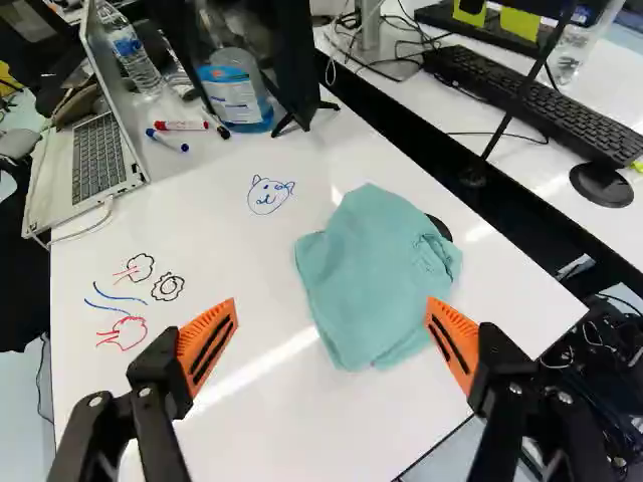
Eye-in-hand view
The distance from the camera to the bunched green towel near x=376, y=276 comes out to 0.283m.
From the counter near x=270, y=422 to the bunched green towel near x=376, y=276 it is 0.193m.
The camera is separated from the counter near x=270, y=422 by 0.250m.
